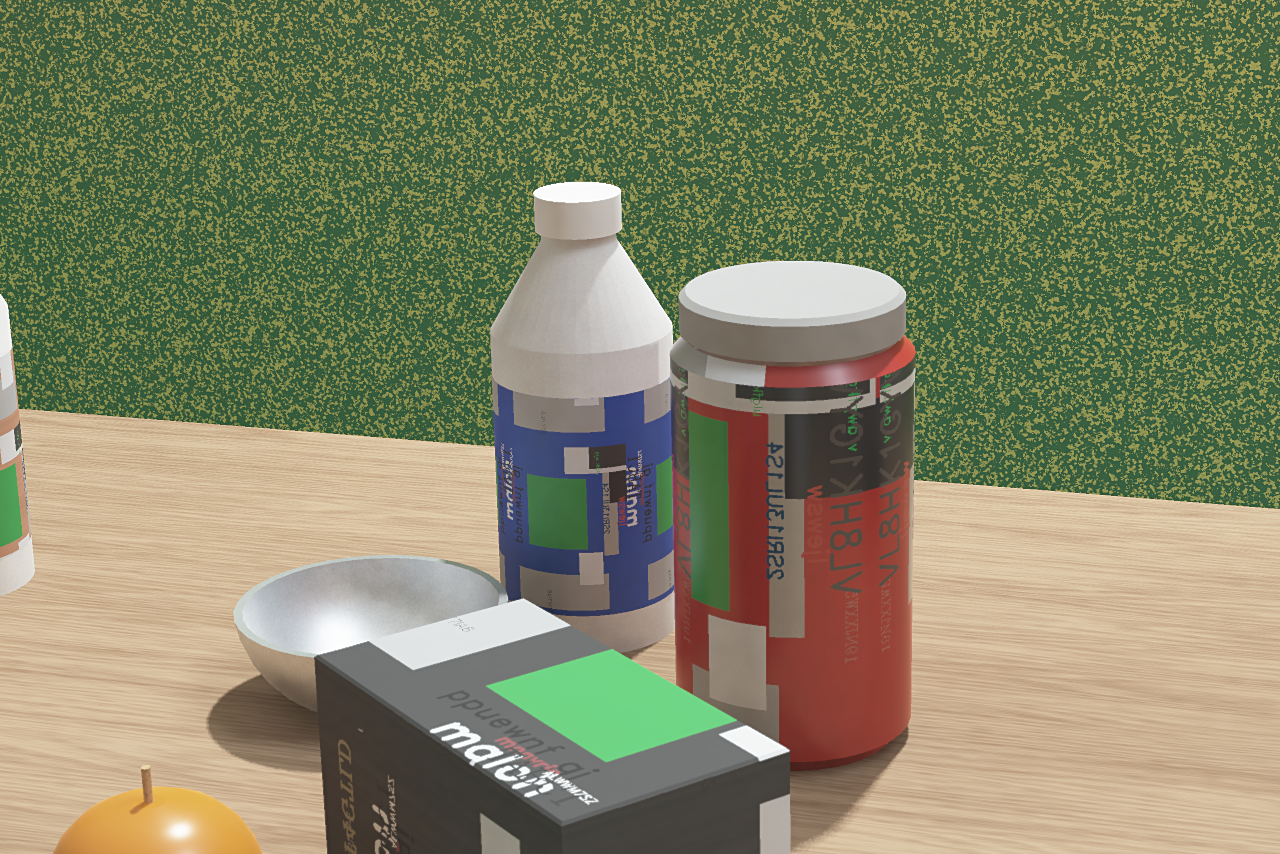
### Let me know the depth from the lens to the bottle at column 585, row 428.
0.894m

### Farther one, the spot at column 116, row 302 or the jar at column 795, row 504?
the spot at column 116, row 302

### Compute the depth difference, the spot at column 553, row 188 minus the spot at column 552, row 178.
-0.433m

